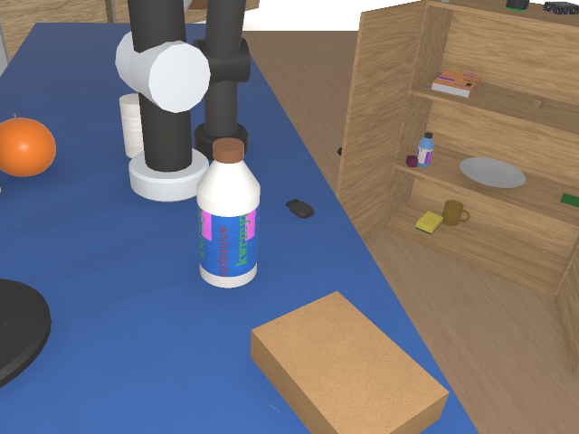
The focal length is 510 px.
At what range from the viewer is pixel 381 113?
175.6 cm

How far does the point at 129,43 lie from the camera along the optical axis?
0.61 m

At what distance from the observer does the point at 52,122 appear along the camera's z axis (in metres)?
0.86

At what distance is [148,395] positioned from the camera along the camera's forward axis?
426 millimetres

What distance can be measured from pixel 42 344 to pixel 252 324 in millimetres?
192

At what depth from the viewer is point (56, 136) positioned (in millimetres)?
813

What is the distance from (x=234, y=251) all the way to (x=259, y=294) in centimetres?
5.6

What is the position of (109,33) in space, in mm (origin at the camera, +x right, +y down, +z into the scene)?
(-474, -481, 1330)

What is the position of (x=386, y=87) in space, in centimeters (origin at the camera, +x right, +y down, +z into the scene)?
(32.5, -43.4, 170.9)

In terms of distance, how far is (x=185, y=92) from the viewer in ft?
2.01

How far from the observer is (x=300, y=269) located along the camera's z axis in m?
0.58

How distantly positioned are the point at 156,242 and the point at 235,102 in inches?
10.55

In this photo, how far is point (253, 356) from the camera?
0.46 meters

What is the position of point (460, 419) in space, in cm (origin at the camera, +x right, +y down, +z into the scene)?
(14.3, 17.0, 42.8)

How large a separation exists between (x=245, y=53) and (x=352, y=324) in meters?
0.43

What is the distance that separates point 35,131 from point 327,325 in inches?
18.84

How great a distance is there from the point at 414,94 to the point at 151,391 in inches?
63.71

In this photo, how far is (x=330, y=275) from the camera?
573 mm
